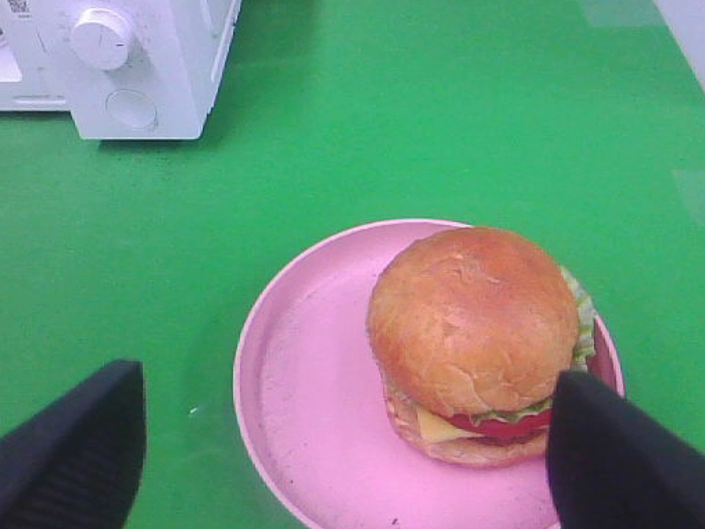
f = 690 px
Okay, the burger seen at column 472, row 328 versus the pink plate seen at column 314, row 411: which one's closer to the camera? The burger
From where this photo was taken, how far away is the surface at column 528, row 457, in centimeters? 35.3 centimeters
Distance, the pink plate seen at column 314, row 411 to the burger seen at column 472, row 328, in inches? 4.8 inches
